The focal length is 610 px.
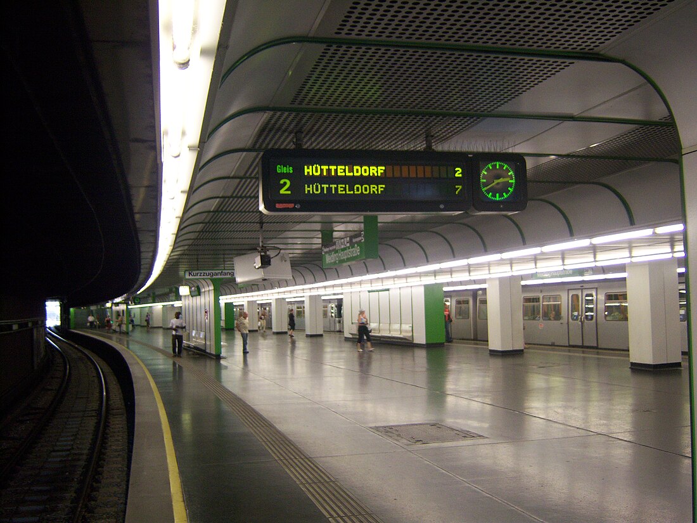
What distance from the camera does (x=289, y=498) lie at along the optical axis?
4.98 metres

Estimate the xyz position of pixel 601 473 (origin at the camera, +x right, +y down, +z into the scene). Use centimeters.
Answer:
(241, 203, 579)

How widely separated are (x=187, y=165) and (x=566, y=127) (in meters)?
4.11

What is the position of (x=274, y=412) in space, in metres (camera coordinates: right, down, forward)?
(-1.16, 2.38, 9.57)

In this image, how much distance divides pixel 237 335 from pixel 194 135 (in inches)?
1401

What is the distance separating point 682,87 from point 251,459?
512 cm

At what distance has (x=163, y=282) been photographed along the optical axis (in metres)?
31.0

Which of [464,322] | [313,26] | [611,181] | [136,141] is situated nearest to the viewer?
[313,26]

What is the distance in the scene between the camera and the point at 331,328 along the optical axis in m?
41.2

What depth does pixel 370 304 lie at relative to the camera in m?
28.0

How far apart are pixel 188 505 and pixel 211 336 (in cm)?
1703

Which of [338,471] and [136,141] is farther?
[338,471]

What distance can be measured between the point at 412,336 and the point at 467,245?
9.43 m

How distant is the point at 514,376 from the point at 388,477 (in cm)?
842

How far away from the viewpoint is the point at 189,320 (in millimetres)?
28031

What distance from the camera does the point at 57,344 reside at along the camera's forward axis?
47344 millimetres

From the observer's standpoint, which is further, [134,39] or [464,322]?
[464,322]

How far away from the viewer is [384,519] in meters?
4.62

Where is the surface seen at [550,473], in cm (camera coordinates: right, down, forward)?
(194, 204, 583)

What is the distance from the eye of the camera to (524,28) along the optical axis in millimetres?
4125

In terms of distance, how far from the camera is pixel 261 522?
175 inches

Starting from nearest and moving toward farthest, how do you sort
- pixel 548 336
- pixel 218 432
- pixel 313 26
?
pixel 313 26
pixel 218 432
pixel 548 336

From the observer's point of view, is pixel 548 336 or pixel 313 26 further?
pixel 548 336
